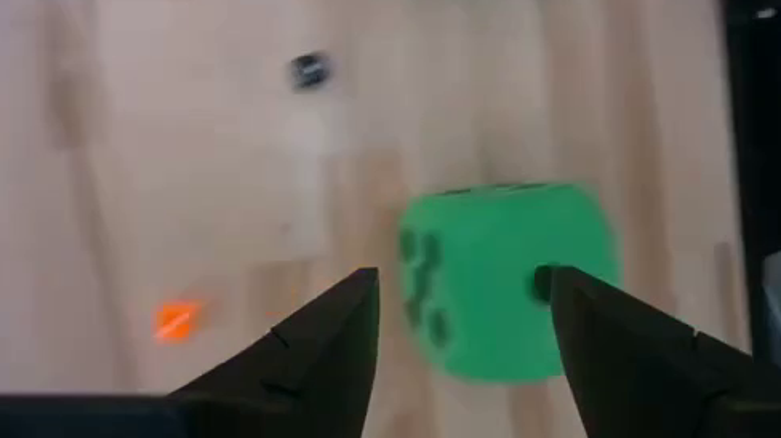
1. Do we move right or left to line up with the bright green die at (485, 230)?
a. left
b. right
b
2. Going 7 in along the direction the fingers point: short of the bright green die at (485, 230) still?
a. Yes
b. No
b
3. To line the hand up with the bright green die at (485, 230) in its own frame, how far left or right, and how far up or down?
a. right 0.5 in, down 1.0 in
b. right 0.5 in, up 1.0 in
a
